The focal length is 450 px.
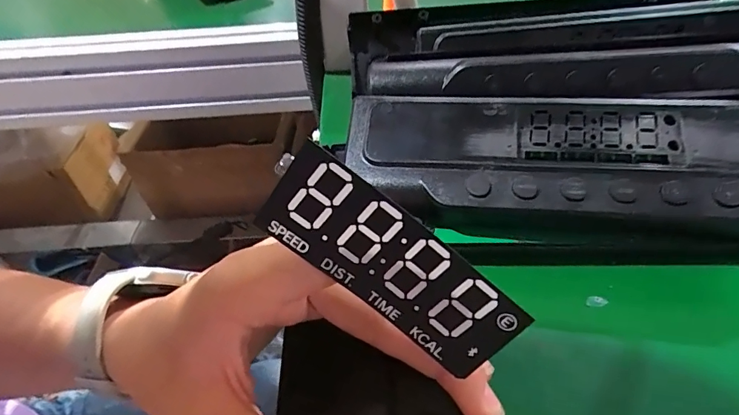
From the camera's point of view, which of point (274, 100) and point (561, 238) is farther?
point (274, 100)

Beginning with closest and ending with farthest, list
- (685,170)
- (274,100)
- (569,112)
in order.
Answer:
1. (685,170)
2. (569,112)
3. (274,100)

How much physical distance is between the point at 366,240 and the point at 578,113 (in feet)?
0.500

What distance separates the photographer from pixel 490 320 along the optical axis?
0.398ft

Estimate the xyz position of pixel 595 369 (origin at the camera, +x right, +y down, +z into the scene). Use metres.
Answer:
(0.093, 0.067, 0.181)

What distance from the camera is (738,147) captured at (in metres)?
0.198

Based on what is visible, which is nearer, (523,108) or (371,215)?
(371,215)

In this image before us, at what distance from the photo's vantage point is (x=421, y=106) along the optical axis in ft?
0.779

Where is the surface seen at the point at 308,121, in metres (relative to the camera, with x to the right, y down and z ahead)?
(-0.129, -0.184, 0.965)

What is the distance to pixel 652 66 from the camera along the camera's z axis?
0.230 metres

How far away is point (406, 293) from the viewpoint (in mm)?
128

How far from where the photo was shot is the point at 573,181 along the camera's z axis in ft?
0.678

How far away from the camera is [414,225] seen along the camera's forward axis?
4.72 inches

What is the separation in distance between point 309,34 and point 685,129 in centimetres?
26.7

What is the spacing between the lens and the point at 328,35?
364mm

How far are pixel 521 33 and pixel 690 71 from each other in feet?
0.303

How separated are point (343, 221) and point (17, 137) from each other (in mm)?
1209

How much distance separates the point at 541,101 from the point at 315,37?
20.5 cm

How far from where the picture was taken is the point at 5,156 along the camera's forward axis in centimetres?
105.4

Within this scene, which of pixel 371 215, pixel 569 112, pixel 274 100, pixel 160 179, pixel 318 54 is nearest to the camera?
pixel 371 215

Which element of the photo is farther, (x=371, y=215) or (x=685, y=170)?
(x=685, y=170)

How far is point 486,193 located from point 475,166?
0.015 m

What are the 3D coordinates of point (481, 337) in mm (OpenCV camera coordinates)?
(31, 36, 124)
